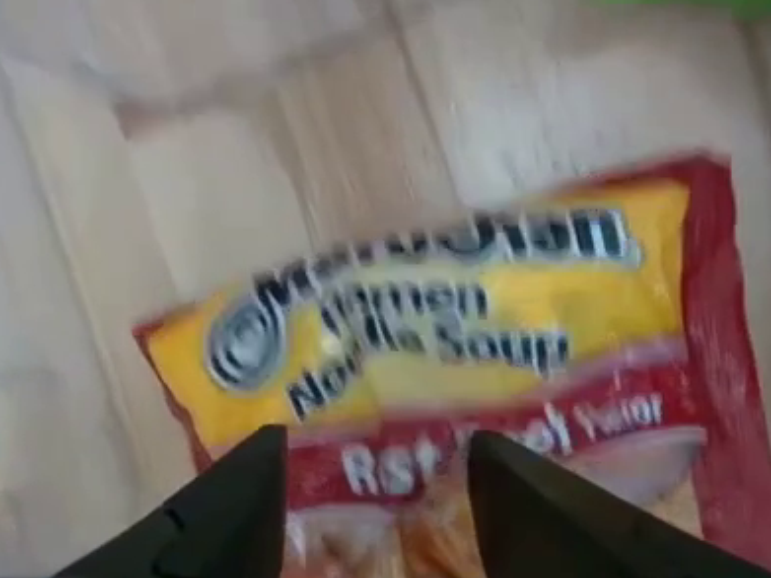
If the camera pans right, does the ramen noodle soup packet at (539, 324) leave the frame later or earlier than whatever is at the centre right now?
later
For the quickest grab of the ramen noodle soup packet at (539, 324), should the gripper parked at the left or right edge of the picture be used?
right
